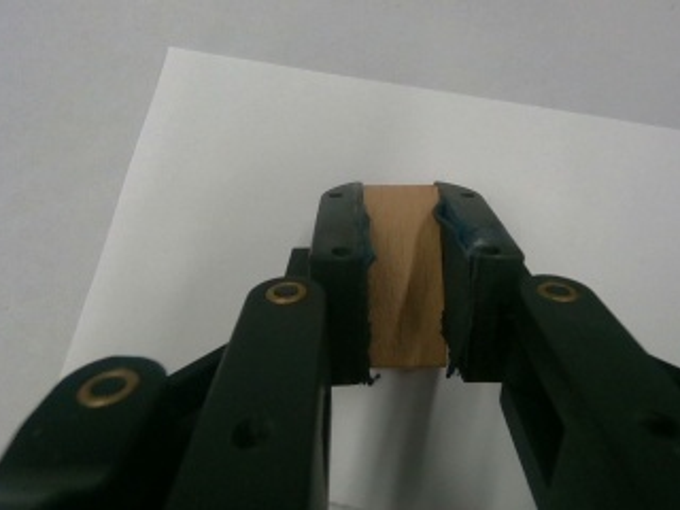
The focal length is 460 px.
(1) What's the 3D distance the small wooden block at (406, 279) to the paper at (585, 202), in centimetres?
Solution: 5.0 centimetres
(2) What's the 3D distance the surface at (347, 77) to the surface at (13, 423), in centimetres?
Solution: 11.6 centimetres
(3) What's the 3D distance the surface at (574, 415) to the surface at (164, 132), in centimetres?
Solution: 11.5 centimetres
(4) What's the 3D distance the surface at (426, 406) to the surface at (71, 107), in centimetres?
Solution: 12.0 centimetres
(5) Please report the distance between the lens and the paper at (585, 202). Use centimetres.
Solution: 10.9 centimetres
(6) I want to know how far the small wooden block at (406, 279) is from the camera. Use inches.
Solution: 3.9 inches
